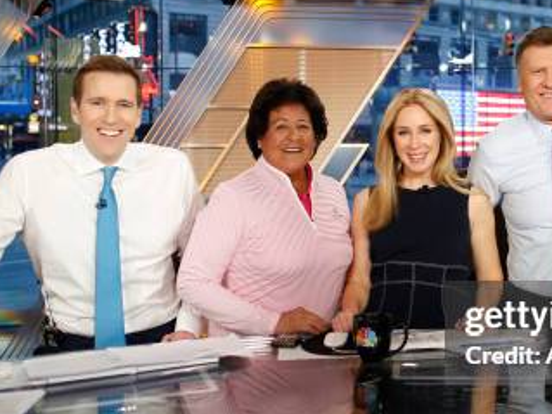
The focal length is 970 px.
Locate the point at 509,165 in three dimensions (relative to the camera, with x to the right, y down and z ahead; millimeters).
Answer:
(693, -124, 2853)

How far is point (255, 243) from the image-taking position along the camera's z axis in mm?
2699

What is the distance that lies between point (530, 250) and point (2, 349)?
4.49 meters

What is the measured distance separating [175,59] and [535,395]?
5646mm

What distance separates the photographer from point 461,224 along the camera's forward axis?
2535 mm

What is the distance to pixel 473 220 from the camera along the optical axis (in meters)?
2.55

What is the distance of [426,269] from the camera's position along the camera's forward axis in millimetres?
2525

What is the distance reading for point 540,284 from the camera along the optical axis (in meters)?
1.75

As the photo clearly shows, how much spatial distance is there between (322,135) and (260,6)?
161 inches

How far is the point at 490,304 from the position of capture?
169cm

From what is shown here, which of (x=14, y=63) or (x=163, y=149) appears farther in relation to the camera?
(x=14, y=63)

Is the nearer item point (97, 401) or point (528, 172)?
point (97, 401)

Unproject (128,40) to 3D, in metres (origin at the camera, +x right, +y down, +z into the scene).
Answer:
(-1.05, -1.19, 7.07)

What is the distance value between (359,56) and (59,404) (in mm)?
5433

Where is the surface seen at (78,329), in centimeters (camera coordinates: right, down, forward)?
(-53, 33, 268)

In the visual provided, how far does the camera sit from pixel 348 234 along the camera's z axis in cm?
276

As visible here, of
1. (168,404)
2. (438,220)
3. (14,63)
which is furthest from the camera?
(14,63)

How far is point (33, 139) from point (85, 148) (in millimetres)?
4275

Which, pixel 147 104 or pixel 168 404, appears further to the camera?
pixel 147 104

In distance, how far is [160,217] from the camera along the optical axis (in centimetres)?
275

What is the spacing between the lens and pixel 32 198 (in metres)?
2.67

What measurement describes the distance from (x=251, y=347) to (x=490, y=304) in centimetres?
63

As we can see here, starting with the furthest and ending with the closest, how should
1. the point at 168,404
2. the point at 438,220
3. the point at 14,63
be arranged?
the point at 14,63 → the point at 438,220 → the point at 168,404
